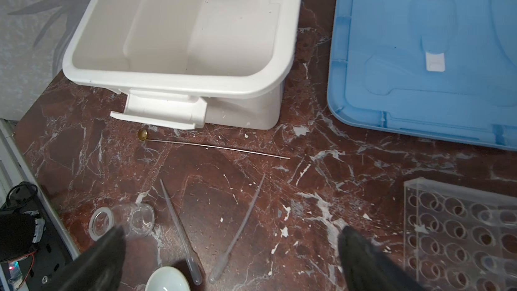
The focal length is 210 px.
In the camera image, which side of the hand is the white tub seen at [183, 38] on: right or left?

left

are my fingertips right of the white dish seen at [166, 287]? Answer yes or no.

yes

Vertically in the image, from the white tub seen at [183, 38] to the white dish seen at [166, 287]: up or down?

down

If the camera-carrying gripper advances 10 cm, do the fingertips travel past the point even with the white tub seen at [183, 38]? Answer yes or no.

no

Would the fingertips undershoot the white dish seen at [166, 287] if the gripper advanced 12 cm? Answer yes or no.

no

